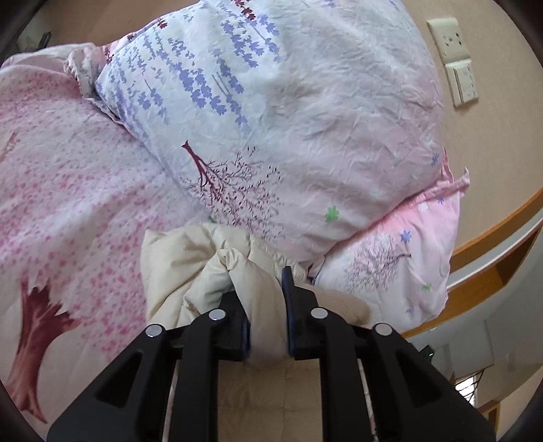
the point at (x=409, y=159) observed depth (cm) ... 23
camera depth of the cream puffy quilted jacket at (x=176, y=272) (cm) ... 12
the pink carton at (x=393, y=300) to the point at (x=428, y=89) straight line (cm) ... Pink carton not visible.
